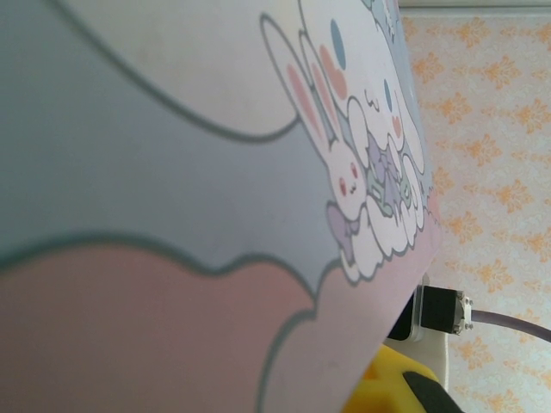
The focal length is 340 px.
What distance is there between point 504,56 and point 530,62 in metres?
0.041

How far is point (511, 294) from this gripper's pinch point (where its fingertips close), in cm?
64.8

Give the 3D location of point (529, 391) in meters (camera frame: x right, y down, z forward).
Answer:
(0.434, 0.309, 0.566)

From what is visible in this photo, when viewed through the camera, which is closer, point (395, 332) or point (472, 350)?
point (395, 332)

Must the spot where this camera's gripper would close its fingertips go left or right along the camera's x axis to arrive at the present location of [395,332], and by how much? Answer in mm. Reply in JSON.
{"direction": "right", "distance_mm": 66}

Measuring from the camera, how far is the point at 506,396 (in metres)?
0.576

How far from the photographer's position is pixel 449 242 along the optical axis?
616mm

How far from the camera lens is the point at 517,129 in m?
0.587

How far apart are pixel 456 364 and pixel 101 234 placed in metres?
0.721

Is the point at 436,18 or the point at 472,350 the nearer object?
the point at 472,350

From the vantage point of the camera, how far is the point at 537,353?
22.14 inches

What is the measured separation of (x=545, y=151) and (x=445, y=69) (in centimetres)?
22.4

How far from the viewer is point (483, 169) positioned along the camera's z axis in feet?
1.979

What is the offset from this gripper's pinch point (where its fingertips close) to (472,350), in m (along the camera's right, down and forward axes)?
(0.355, 0.220, 0.501)

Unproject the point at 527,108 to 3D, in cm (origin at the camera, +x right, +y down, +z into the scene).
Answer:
(44.5, -17.2, 58.3)

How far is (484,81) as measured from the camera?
0.610 metres

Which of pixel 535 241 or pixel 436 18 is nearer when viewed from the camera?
pixel 535 241

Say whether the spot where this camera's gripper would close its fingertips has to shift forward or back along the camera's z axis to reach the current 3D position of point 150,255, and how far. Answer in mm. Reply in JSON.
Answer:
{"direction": "back", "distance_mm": 53}

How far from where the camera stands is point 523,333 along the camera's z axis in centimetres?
57.0

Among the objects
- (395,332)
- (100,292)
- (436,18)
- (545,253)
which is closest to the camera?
(100,292)

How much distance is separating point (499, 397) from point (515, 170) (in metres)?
0.395

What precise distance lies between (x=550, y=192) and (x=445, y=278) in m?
0.223

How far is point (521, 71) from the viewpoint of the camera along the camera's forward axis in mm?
589

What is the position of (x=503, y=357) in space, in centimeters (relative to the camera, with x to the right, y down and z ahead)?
(40.1, 26.0, 57.9)

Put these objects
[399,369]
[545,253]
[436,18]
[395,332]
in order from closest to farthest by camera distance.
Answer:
[399,369], [395,332], [545,253], [436,18]

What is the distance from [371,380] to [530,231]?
2.185 feet

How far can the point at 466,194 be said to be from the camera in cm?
61.1
